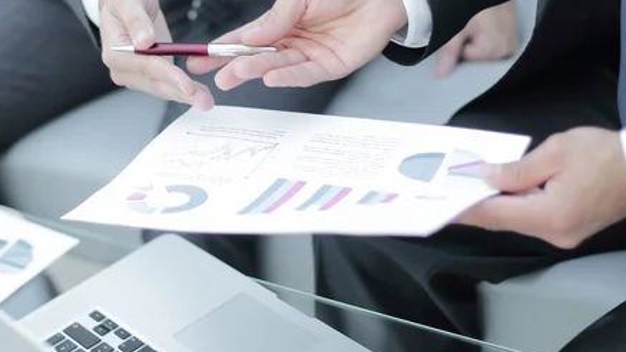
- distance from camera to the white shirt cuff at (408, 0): 4.4ft
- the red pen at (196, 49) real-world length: 0.4ft
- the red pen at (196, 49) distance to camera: 4.2ft
